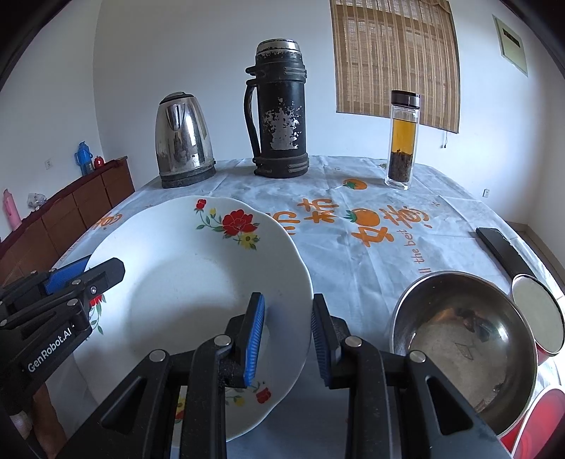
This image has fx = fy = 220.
Q1. Does the spot at (323, 292) or the spot at (203, 207) sit farther from the camera?
A1. The spot at (323, 292)

Q2. the spot at (344, 148) vs the spot at (129, 321), which is further away
A2. The spot at (344, 148)

Q3. camera to the spot at (111, 177) distance pls
Roughly is fine.
A3. 159cm

Q4. distance from camera to the spot at (329, 148)? Roughly is fine.
A4. 163cm

Q5. How far does the spot at (156, 243) lie from the point of view of this shot? Roughly is fine.
A5. 16cm

